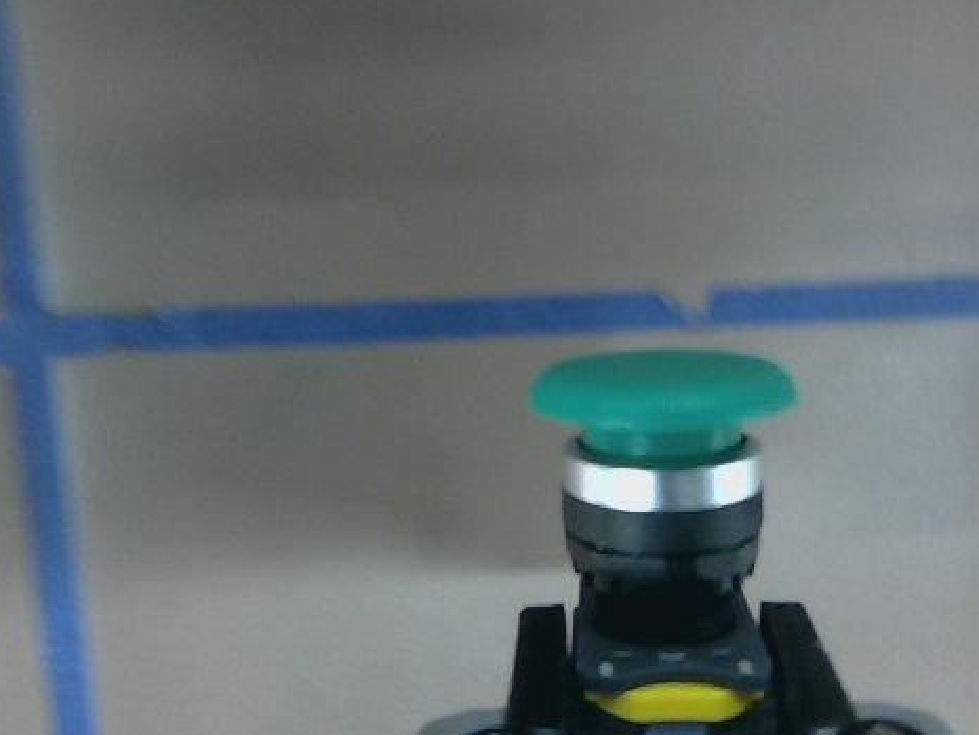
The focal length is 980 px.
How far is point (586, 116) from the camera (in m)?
0.235
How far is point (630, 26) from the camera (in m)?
0.234
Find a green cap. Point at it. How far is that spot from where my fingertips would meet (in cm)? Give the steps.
Where the fingertips would meet: at (660, 665), depth: about 16.0 cm
Green cap: at (651, 407), depth: about 14.1 cm
Forward = object depth - fingertip depth = 14.1 - 16.0 = -1.9 cm
Right of the fingertips: about -0.3 cm
Down from the fingertips: about -4.4 cm
Distance = sqrt(forward^2 + right^2 + down^2) = sqrt((-1.9)^2 + (-0.3)^2 + (-4.4)^2) = 4.8 cm
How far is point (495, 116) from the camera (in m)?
0.232
